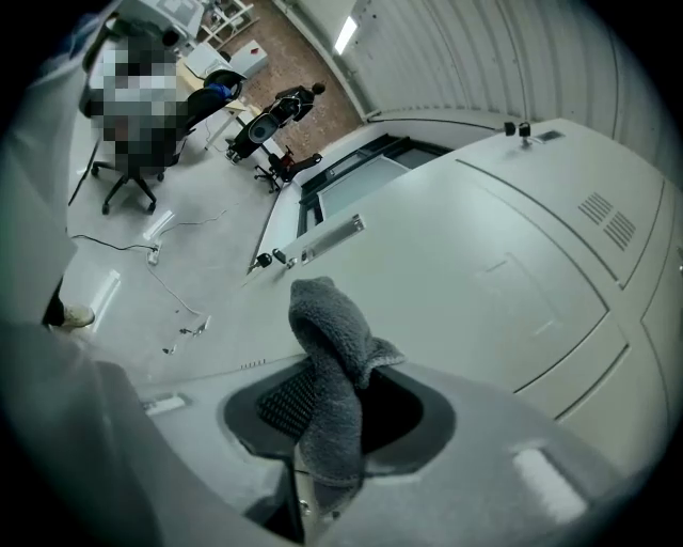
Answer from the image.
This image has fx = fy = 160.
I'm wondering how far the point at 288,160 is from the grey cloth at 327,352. It comes to 361 centimetres.
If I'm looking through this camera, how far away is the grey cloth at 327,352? It's 9 centimetres away.
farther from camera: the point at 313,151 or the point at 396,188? The point at 313,151.
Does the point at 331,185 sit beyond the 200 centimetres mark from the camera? Yes.
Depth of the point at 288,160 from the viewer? Roughly 270 centimetres from the viewpoint.
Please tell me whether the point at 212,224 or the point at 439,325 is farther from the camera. Looks like the point at 212,224.
